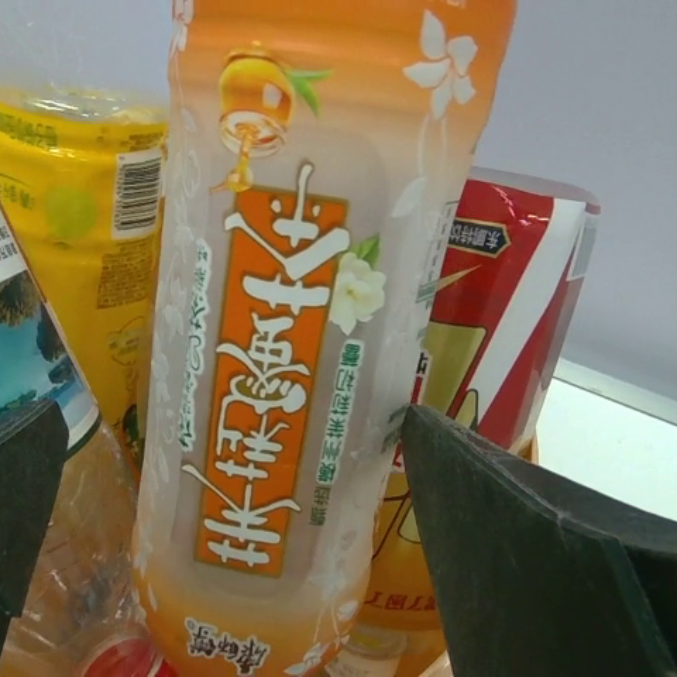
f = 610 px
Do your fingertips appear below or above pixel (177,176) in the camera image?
below

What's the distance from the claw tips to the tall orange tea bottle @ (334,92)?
0.078 m

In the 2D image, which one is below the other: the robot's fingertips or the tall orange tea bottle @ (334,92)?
the robot's fingertips

